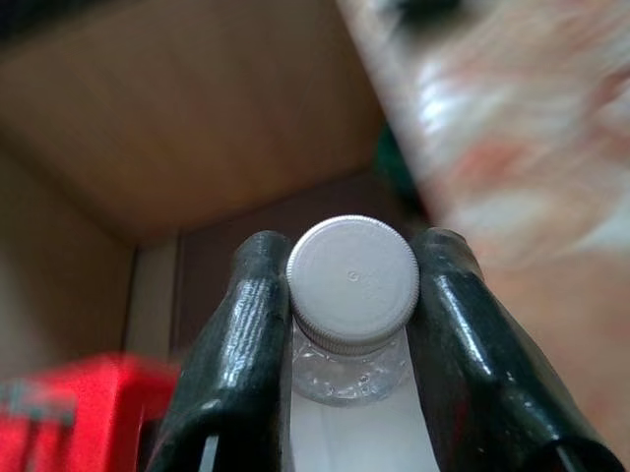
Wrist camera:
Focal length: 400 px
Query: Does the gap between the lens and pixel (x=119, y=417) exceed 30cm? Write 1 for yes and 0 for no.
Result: 1
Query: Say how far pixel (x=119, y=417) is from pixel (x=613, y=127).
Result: 70.9cm
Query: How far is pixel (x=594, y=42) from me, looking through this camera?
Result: 33.3cm
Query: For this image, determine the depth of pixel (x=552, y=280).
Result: 22.9cm
